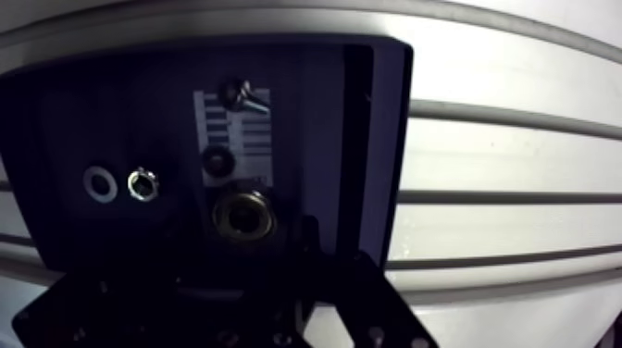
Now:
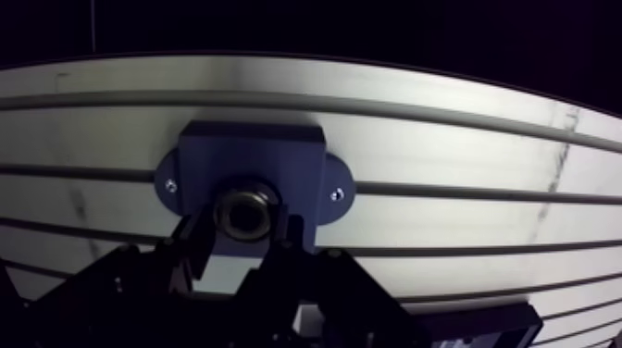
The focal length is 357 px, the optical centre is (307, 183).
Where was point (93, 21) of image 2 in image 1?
out of view
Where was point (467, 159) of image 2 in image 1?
out of view
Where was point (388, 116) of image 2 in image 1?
out of view
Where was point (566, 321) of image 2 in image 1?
[538, 148]
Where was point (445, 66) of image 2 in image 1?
out of view
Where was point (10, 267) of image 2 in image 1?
out of view
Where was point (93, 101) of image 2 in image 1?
out of view
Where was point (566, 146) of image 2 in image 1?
out of view
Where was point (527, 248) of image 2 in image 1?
out of view
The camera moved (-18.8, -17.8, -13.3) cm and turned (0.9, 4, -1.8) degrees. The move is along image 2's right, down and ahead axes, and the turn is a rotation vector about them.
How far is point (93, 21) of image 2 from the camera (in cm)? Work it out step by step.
Match in image 1: out of view, so can't triangulate
Depth by eye ~ 16.5 cm
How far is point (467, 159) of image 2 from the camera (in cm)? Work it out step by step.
Match in image 1: out of view, so can't triangulate
Depth by eye ~ 21.0 cm
